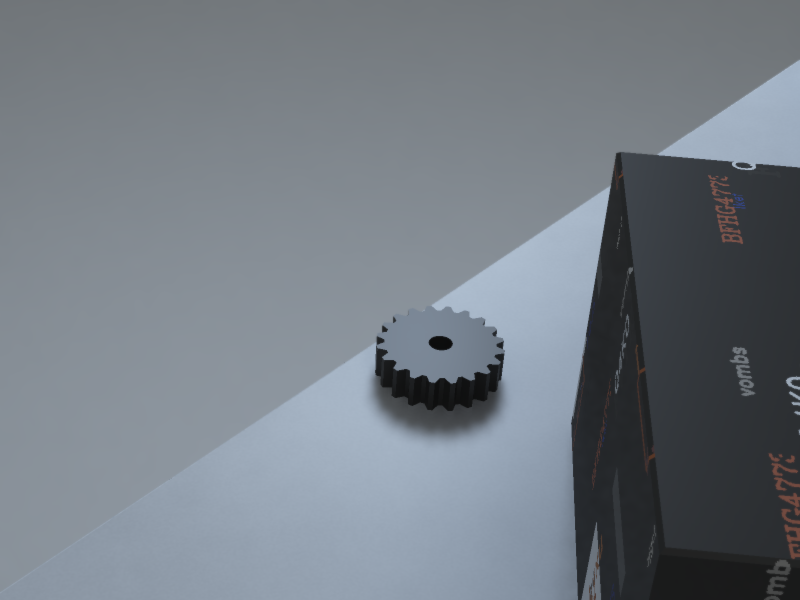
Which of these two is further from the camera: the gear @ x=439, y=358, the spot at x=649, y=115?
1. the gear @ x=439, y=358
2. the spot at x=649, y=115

2

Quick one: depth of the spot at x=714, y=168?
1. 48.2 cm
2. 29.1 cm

2

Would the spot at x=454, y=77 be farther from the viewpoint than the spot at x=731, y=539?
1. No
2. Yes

2

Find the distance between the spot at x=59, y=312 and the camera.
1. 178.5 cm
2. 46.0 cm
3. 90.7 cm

1

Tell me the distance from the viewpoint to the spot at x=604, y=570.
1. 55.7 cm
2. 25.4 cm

2

